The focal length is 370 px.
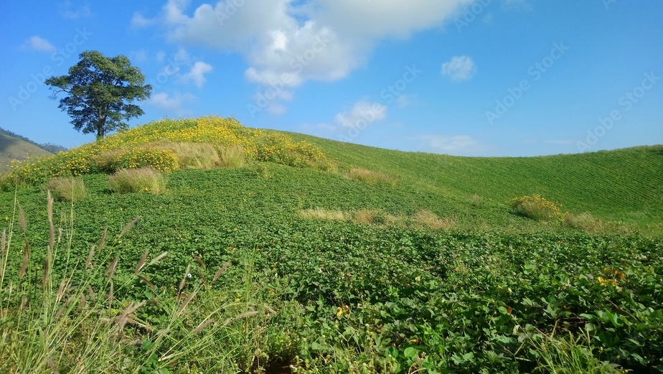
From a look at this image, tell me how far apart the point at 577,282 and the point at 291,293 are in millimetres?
2758

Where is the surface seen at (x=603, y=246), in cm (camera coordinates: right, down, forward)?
(434, 95, 597)

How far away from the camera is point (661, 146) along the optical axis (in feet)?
131

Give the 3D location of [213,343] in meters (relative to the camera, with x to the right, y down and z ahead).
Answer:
(-0.84, 1.12, 2.66)

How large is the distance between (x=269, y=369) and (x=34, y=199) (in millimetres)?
11566

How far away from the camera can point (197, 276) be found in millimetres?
4560

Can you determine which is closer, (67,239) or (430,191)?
(67,239)

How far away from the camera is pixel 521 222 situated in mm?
14129

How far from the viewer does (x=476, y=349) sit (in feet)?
9.00

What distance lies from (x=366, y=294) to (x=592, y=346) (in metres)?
2.02

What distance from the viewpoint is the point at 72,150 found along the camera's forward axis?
17498mm

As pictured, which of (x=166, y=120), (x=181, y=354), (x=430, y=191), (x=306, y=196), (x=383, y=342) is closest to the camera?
(x=181, y=354)

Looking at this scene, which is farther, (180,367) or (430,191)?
(430,191)

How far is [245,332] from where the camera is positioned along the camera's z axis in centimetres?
290

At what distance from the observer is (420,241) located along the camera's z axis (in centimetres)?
646

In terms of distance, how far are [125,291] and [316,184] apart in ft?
34.5

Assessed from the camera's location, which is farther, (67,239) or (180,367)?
(67,239)

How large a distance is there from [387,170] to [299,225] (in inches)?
712

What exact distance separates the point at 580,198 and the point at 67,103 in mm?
40810

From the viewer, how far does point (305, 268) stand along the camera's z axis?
490 cm

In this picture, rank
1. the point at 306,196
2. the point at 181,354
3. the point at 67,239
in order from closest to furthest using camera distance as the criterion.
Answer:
the point at 181,354
the point at 67,239
the point at 306,196

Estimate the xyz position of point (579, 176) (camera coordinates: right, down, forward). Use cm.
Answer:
(2218, -96, 3333)

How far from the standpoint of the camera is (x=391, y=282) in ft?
13.5
